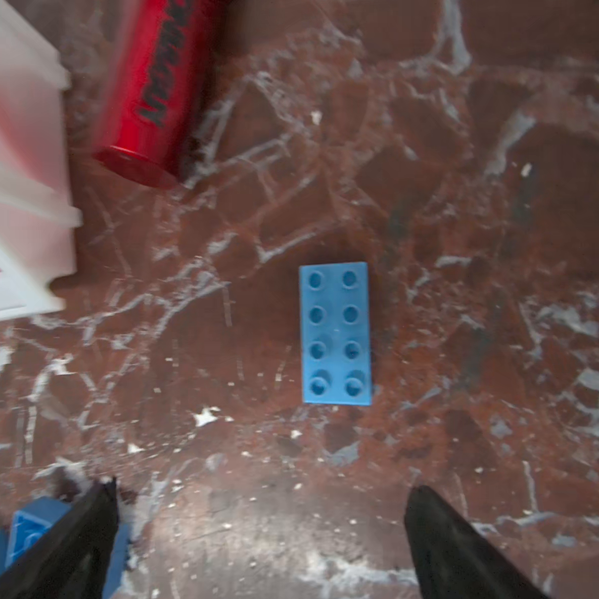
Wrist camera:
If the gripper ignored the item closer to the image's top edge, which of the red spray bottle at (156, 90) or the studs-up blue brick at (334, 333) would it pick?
the studs-up blue brick
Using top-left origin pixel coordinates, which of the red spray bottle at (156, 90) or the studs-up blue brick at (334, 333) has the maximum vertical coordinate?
the studs-up blue brick
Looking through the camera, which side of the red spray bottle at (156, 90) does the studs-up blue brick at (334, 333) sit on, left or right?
right
